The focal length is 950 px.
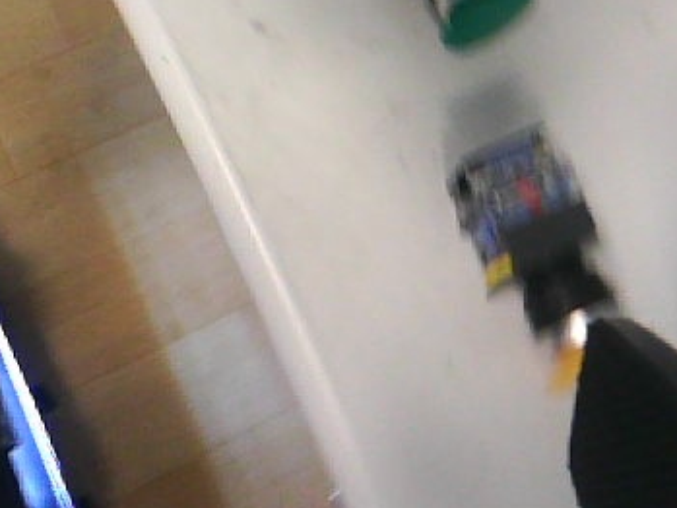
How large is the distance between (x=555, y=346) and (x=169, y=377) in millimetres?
790

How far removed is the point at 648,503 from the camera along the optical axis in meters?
0.104

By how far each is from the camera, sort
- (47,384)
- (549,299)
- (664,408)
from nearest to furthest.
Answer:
1. (664,408)
2. (549,299)
3. (47,384)

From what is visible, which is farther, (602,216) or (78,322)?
(78,322)

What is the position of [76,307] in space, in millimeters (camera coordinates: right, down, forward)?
(-290, 59, 1058)

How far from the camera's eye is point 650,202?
0.359m

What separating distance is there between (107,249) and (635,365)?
101.2 cm

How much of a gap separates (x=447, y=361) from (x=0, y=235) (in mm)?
834

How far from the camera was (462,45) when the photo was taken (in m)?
0.358

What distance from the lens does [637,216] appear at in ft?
1.174

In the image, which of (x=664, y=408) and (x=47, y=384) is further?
(x=47, y=384)

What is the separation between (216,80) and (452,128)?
0.295ft

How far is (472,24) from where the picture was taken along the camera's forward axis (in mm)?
349

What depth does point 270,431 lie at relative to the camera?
106.1 centimetres

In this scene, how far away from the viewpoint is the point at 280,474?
1054mm

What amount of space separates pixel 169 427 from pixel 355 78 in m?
0.765

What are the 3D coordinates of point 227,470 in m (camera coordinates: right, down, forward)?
(-0.119, 0.230, 1.050)

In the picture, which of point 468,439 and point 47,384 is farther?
point 47,384

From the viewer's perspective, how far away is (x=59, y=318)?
1.054 metres

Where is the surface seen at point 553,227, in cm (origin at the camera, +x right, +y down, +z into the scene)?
(7.1, -0.9, 32.1)

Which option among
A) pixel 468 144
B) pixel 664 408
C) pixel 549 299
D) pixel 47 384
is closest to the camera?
pixel 664 408

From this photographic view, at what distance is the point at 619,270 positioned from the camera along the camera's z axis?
35.3 cm

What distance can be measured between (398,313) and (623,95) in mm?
122
